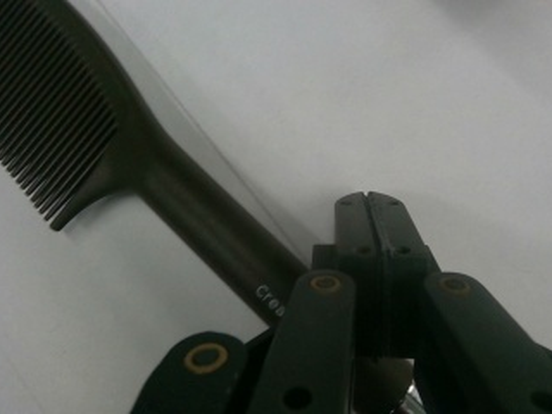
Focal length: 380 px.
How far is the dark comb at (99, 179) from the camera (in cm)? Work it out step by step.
Real size ~ 4.5 cm
Endpoints: (52, 221), (159, 126)
Size in the image = sqrt((159 - 52)**2 + (221 - 126)**2) = 143 px
Distance = focal length * real size / size in the image = 380 * 4.5 / 143 = 12.0 cm
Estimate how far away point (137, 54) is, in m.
0.12
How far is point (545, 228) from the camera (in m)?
0.11
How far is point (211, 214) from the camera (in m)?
0.10
